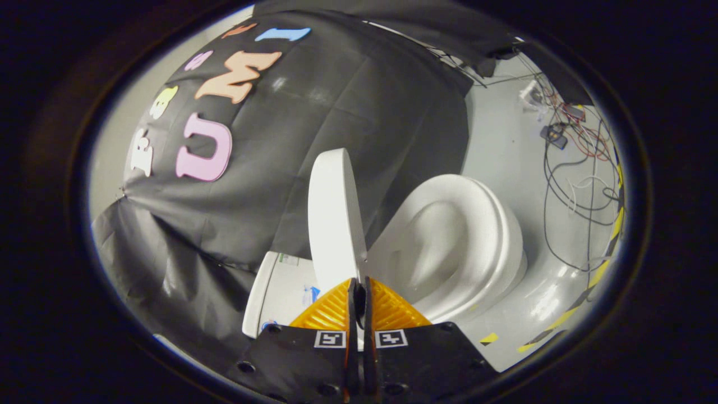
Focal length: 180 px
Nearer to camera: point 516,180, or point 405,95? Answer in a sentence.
Point 516,180 is nearer the lens.

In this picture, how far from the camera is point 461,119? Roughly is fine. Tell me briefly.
0.66 metres or so.

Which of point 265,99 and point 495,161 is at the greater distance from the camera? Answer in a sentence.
I'd go with point 495,161.

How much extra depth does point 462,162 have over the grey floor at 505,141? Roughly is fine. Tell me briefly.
About 0.20 metres further away.

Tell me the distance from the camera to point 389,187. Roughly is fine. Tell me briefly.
0.68 metres, roughly.

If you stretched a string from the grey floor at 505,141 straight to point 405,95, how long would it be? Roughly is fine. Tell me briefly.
Roughly 0.45 metres in a straight line.

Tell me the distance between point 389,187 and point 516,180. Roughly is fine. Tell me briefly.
Around 0.47 metres, point to point.

